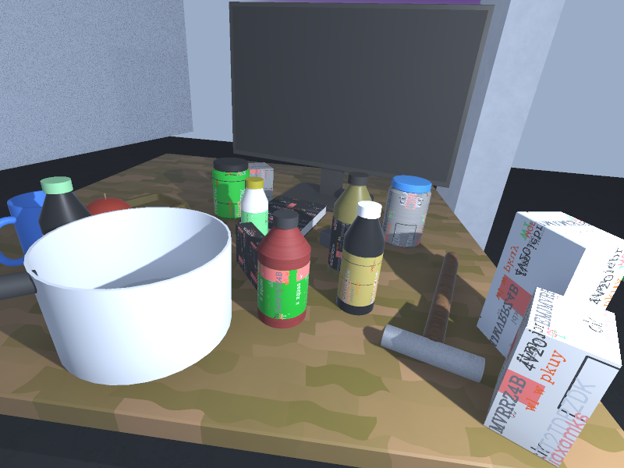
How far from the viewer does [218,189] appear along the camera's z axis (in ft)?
2.299

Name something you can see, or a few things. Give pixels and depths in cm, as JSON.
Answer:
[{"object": "pot", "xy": [135, 316], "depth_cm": 30.5}, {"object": "jar", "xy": [229, 186], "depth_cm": 69.1}, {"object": "bottle", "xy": [361, 260], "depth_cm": 42.7}]

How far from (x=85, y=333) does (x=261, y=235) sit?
25.6 centimetres

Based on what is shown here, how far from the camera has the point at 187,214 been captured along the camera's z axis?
18.25 inches

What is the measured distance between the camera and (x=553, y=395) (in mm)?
277

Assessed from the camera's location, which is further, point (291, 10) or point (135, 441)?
point (135, 441)

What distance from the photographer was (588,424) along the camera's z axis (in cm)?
33.4

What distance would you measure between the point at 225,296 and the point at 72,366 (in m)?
0.160

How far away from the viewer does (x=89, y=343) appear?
1.025 ft

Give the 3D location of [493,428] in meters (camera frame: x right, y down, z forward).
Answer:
(0.172, 0.184, 0.320)

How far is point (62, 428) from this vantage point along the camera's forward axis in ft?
3.205

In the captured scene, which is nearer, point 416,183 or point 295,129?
point 416,183

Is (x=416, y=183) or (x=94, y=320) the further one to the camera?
(x=416, y=183)

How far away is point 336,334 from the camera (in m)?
0.426

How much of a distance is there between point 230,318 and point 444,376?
0.263m

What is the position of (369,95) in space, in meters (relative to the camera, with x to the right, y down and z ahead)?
(0.129, -0.311, 0.757)

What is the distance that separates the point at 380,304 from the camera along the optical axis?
0.489 m

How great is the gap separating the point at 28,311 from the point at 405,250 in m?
0.587
